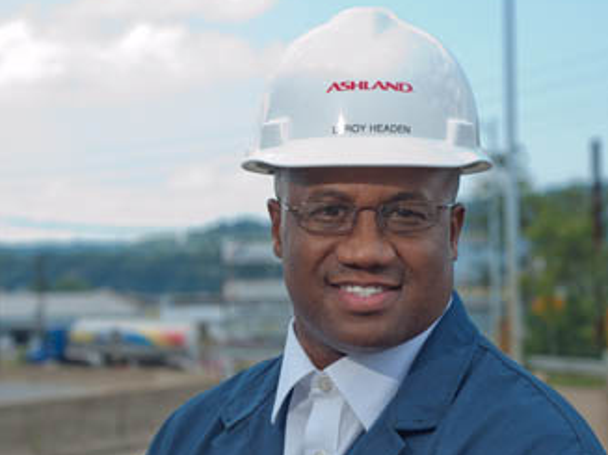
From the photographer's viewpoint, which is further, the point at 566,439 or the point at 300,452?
the point at 300,452

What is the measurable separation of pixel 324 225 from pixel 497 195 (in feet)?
142

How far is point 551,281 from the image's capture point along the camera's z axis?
42.9 m

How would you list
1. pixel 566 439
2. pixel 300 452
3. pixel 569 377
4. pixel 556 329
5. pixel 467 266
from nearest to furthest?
pixel 566 439 < pixel 300 452 < pixel 569 377 < pixel 556 329 < pixel 467 266

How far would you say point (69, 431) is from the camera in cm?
1757

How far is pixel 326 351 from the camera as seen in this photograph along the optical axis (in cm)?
216

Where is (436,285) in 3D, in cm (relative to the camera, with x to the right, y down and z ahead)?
(24, 10, 206)

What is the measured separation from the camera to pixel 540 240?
4427 cm

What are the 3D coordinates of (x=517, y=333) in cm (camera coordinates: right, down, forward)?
(495, 245, 2644)

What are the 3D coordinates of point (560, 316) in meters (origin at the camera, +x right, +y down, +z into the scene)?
(9.68, 3.37, 43.17)

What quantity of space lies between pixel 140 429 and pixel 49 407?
2.43 m

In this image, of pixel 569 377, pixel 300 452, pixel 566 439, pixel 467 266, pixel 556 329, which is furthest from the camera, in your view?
pixel 467 266

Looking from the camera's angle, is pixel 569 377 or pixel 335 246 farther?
pixel 569 377

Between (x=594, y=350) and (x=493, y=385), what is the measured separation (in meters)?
41.8

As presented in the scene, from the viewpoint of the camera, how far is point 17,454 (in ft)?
53.4

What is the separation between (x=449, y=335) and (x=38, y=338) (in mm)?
68554

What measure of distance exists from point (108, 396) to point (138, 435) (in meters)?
0.84

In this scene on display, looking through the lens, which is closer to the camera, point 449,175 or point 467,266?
point 449,175

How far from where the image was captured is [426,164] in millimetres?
2073

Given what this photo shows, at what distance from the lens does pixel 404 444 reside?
1.90 m

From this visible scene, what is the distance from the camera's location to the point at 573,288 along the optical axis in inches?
1711

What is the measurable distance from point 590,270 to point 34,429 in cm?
3035

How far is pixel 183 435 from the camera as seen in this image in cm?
238
